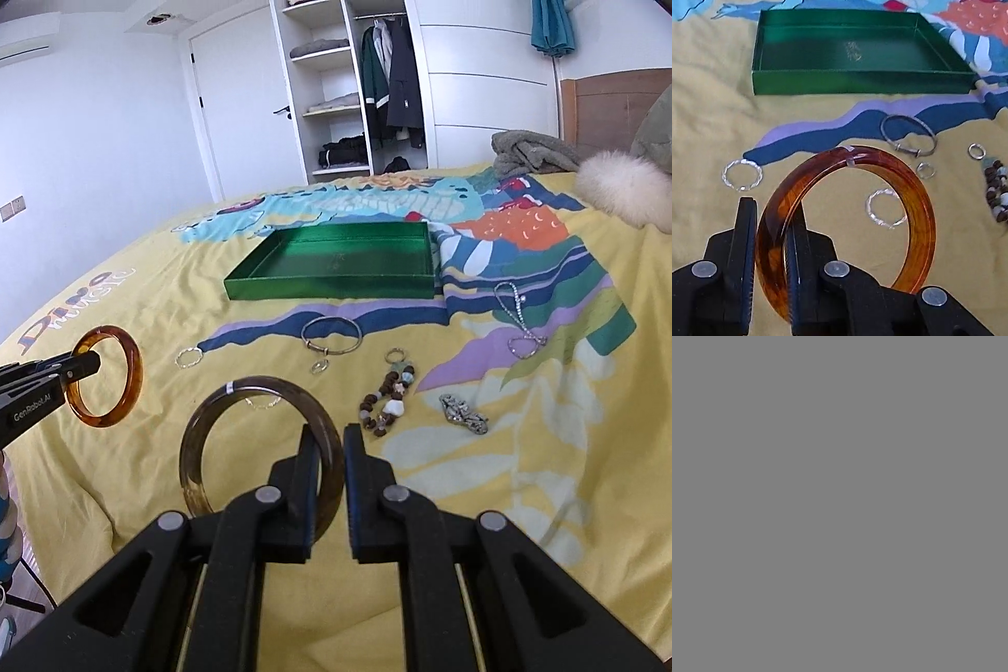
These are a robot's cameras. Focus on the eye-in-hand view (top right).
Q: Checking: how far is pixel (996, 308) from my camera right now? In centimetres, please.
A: 22.4
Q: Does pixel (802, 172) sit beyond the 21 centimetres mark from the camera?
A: no
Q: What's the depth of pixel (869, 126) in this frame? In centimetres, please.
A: 35.3
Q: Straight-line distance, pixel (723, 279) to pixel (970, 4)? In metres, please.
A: 0.783
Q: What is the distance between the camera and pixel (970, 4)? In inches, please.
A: 25.4
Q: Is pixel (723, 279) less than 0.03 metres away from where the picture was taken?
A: no
